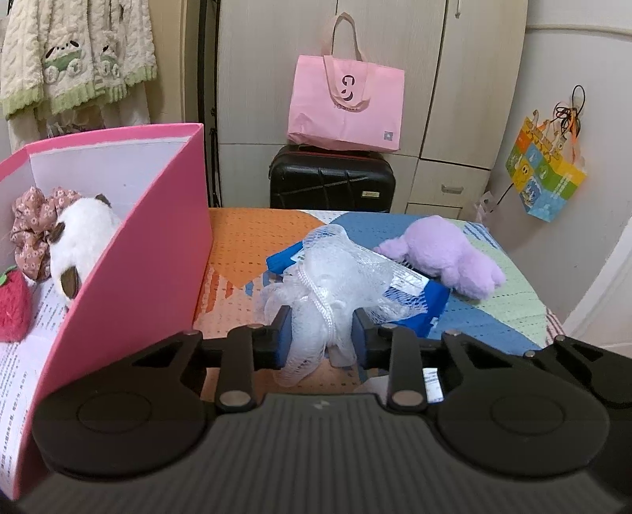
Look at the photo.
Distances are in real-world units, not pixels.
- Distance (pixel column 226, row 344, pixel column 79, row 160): 0.227 m.
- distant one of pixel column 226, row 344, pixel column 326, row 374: Pixel column 326, row 374.
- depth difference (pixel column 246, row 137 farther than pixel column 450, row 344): 0.815 m.
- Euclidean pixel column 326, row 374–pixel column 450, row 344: 0.102 m.
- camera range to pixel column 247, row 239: 0.268 m.
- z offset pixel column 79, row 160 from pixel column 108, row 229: 0.029 m.
